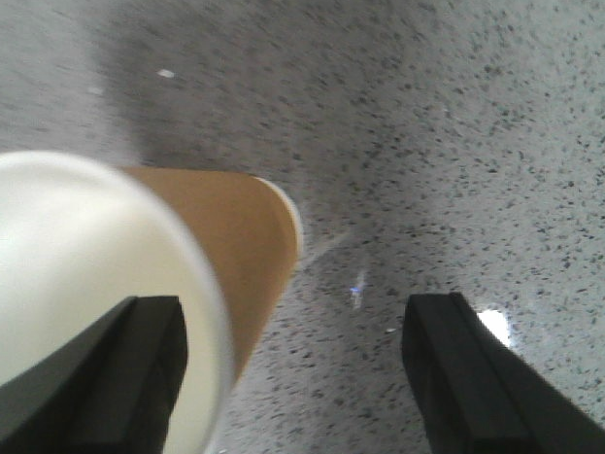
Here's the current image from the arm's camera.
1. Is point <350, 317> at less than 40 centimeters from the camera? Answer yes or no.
yes
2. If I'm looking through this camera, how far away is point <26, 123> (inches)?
10.1 inches
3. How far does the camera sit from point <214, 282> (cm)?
10.8 centimeters
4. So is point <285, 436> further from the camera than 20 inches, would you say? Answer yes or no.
no
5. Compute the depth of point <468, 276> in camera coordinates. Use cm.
21.2 centimeters
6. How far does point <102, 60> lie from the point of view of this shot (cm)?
24.1 centimeters
